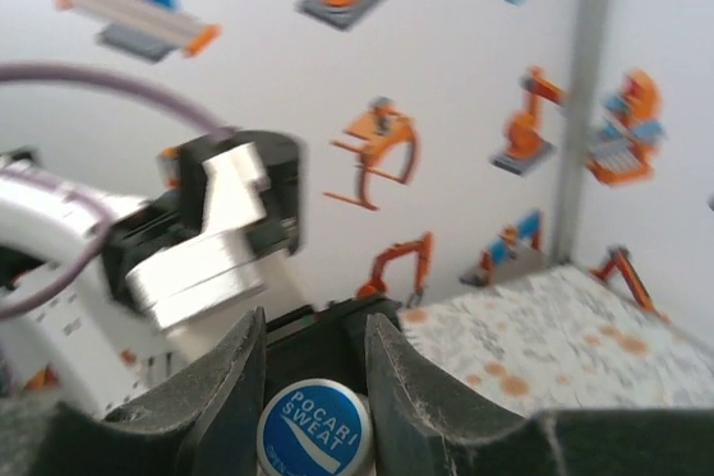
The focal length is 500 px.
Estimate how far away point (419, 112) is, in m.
0.797
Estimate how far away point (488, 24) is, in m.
0.762
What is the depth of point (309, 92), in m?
0.735
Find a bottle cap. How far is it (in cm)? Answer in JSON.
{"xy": [314, 433], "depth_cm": 11.6}
